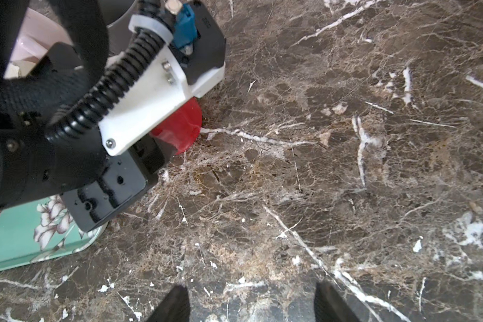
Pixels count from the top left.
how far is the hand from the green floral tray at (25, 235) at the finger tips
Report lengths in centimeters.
Roughly 40.1 cm
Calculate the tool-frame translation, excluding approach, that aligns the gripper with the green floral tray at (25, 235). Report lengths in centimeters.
Left: 31.7 cm; down: 14.9 cm
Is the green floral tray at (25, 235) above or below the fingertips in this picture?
Above
